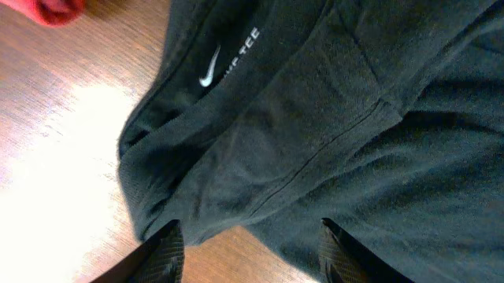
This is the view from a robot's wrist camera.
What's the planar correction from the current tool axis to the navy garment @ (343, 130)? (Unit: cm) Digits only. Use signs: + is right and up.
(3.6, 3.2)

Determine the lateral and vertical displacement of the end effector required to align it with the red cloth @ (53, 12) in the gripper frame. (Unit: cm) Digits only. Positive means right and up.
(-8.6, 7.4)

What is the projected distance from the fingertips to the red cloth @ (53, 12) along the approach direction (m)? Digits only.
0.053

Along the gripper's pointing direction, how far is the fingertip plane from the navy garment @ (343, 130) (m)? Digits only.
0.021

